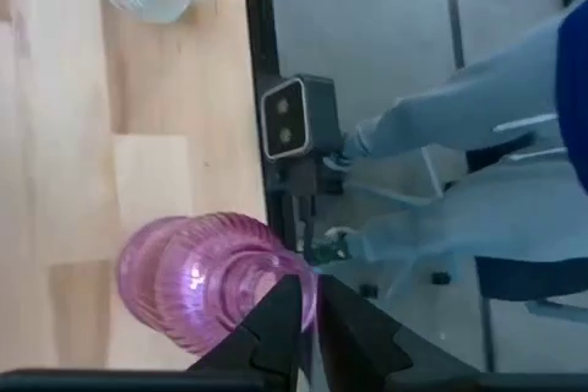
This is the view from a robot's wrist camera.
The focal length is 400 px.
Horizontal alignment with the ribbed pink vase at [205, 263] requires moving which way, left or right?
Left.
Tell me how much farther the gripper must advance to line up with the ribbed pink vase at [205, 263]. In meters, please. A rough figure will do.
0.04 m.
